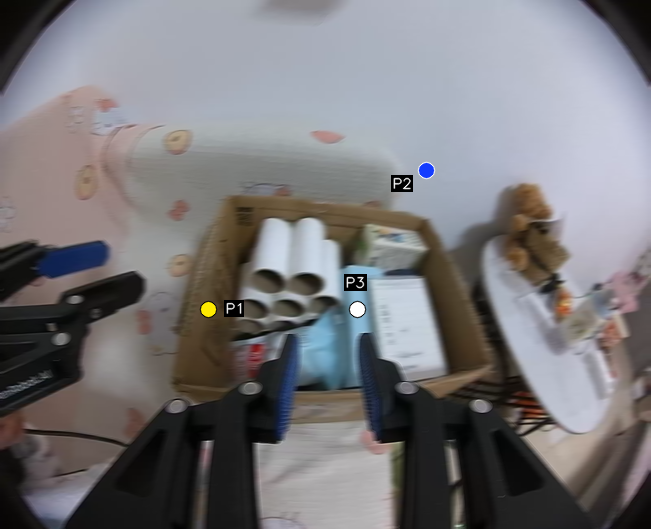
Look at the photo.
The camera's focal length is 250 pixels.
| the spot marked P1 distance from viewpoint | 0.225 meters |
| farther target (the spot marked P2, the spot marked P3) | the spot marked P2 |
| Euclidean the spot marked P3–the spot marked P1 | 0.166 meters |
